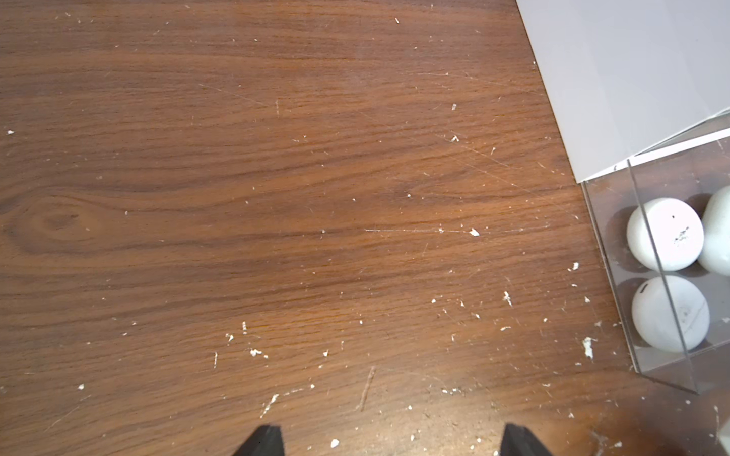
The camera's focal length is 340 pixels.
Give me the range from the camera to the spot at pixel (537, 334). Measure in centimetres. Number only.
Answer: 23.4
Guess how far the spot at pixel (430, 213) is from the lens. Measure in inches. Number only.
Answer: 9.6
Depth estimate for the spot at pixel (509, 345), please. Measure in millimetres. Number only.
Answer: 232
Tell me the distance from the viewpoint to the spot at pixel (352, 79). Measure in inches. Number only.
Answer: 10.0
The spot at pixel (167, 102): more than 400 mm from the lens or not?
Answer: No
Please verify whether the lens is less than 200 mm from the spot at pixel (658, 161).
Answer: No
